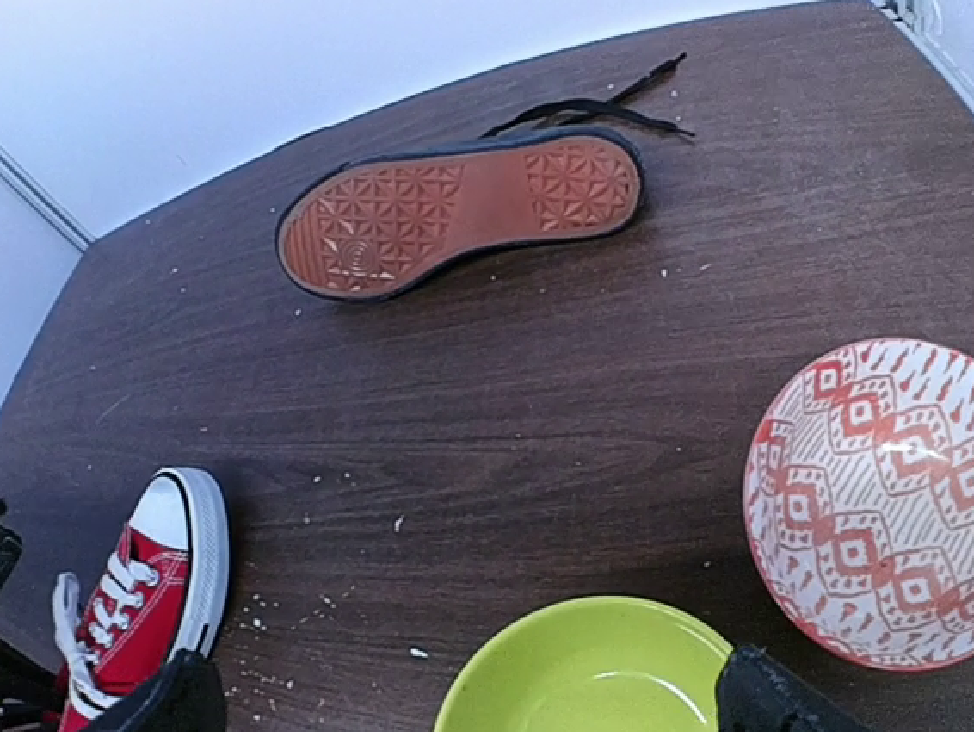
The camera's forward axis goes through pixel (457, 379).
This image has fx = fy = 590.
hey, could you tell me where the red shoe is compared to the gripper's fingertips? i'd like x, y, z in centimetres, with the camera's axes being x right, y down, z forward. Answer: -16.7, 6.7, 18.9
